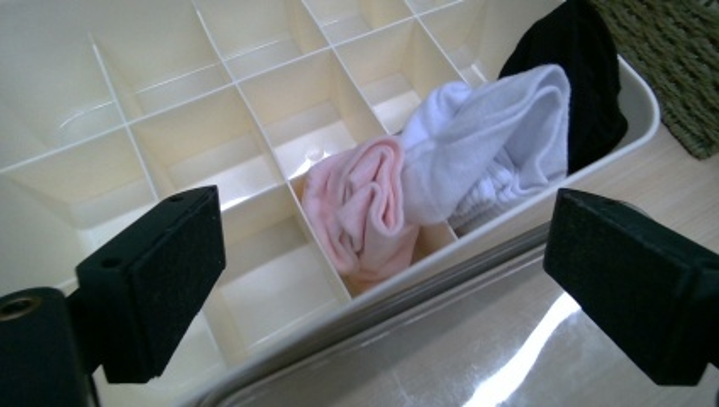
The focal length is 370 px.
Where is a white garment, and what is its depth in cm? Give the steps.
Pixel: (482, 136)
Opposite edges: (404, 164), (567, 133)
Size in the image = sqrt((567 - 404)**2 + (164 - 133)**2) = 166 px
True size ~ 7.3 cm
Depth = focal length * true size / size in the image = 370 * 7.3 / 166 = 16.3 cm
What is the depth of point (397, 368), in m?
0.20
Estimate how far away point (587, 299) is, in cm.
8.3
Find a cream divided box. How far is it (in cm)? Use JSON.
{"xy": [126, 60], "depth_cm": 21.8}
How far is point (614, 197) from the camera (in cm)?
24.5
